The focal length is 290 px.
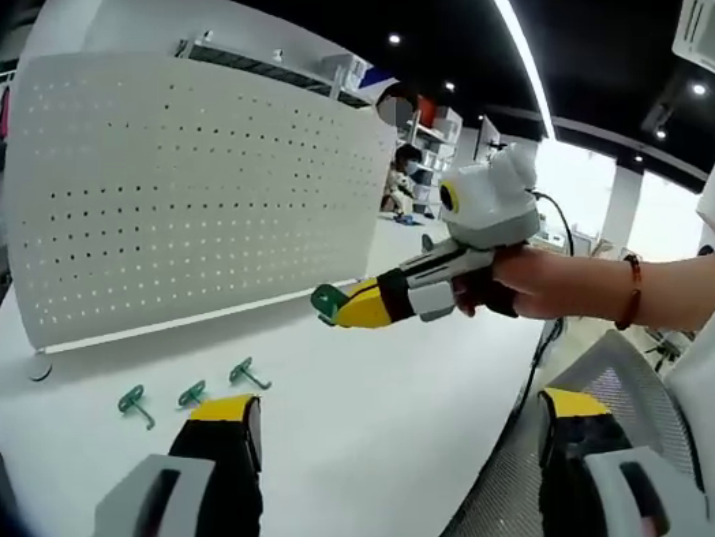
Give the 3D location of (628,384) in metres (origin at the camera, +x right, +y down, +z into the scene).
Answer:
(0.269, 0.123, 0.176)

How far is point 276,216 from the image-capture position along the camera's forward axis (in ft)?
1.503

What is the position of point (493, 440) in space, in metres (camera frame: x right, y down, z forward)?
(0.155, 0.208, 0.272)

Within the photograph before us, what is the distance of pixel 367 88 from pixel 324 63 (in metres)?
0.990

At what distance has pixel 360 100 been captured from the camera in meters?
2.830

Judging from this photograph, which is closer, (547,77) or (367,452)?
(367,452)

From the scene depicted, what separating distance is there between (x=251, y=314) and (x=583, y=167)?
5998 mm

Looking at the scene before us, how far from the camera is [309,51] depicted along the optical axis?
2.604 metres

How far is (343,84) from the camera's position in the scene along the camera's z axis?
253.8cm

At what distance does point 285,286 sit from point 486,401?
39.1cm

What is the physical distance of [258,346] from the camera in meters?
0.388

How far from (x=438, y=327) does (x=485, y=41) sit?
3588 millimetres

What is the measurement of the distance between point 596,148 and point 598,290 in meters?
6.073

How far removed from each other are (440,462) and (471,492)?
0.049m

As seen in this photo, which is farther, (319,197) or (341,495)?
(319,197)

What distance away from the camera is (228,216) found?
39.2 cm

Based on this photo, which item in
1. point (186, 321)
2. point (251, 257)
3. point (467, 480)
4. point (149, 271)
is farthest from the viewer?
point (251, 257)

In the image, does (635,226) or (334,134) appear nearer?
(334,134)

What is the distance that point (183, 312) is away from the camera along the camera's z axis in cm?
38.3

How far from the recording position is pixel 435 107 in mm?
4415

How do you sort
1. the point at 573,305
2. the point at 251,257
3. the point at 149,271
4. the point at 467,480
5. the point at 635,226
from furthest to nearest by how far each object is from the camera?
the point at 635,226 → the point at 251,257 → the point at 149,271 → the point at 467,480 → the point at 573,305

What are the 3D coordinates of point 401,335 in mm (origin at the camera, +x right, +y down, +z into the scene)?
(76, 117, 489)

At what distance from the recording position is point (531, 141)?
177.65 inches
